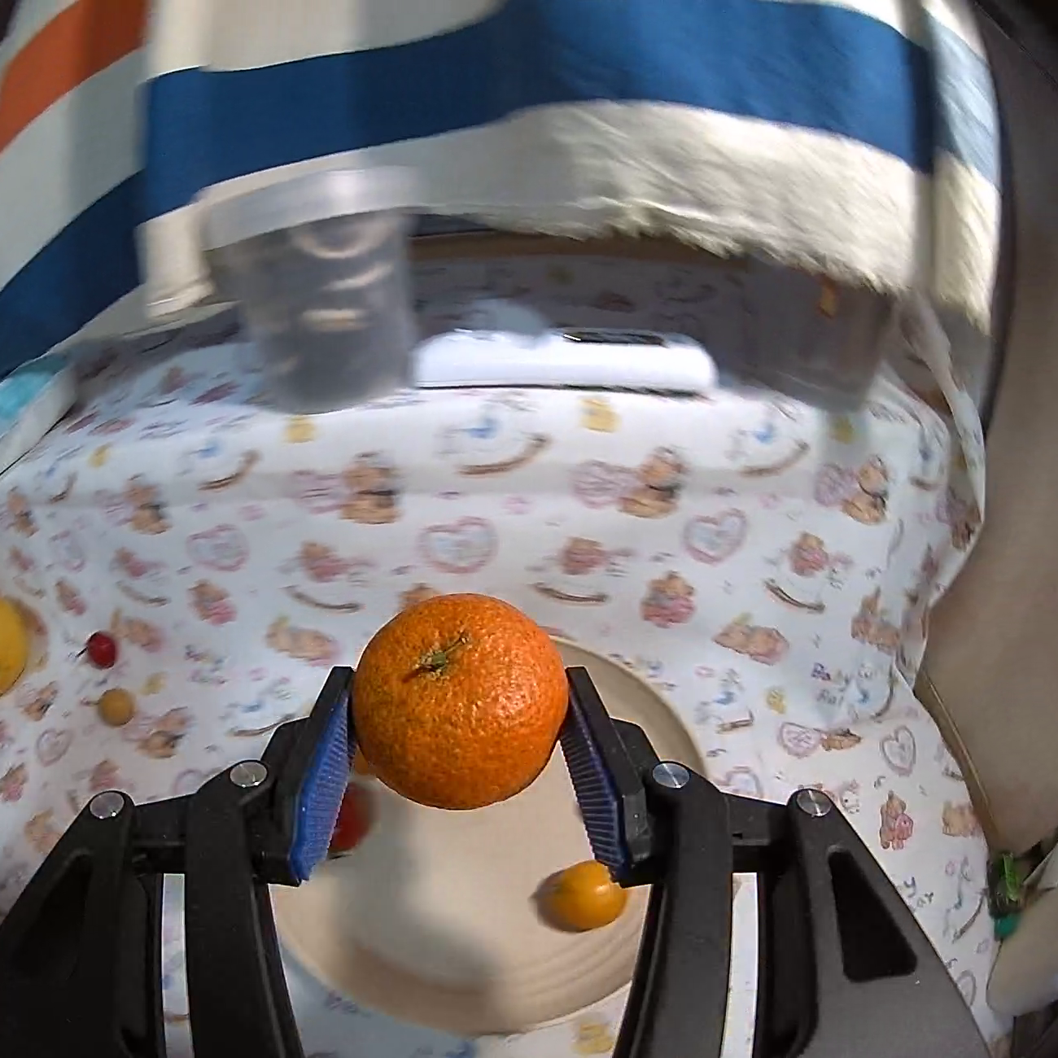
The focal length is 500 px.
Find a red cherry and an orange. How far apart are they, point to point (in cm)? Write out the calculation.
Red cherry: pixel (357, 813), depth ≈ 20.1 cm
Orange: pixel (461, 684), depth ≈ 9.5 cm
Gap in the image plane ≈ 10.4 cm
Depth gap = 20.1 - 9.5 = 10.6 cm
Straight-line distance = √(gap in the image plane² + depth gap²) = √(10.4² + 10.6²) = 14.8 cm
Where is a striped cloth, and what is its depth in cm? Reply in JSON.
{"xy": [705, 152], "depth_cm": 11.4}
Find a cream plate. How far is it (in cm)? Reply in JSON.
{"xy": [425, 927], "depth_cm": 15.8}
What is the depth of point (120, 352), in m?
0.32
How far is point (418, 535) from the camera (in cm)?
23.9
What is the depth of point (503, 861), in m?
0.18
